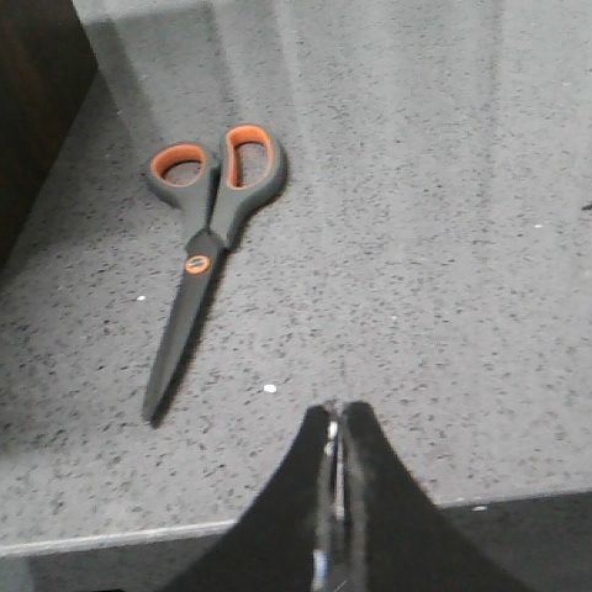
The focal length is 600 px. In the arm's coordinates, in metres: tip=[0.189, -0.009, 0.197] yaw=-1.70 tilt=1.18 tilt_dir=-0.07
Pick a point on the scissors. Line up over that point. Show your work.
Scissors: at (215, 202)
Spot straight below the gripper: below the picture
Error right in the picture ≈ -0.073 m
Error up in the picture ≈ 0.198 m
Picture right, in the arm's axes = (cos(yaw), sin(yaw)) = (cos(-1.70), sin(-1.70)) = (-0.129, -0.992)
Picture up, in the arm's axes = (-sin(yaw), cos(yaw)) = (0.992, -0.129)
Move = error right · picture right + error up · picture up = -0.073 · (-0.129, -0.992) + 0.198 · (0.992, -0.129) = (0.206, 0.047) m
New position = tip + move = (0.189, -0.009) + (0.206, 0.047) = (0.395, 0.038) m
Distance to move = √(0.206² + 0.047²) = 0.211 m
Lined up already (within 0.02 m)? 0.211 ≥ 0.02, so no
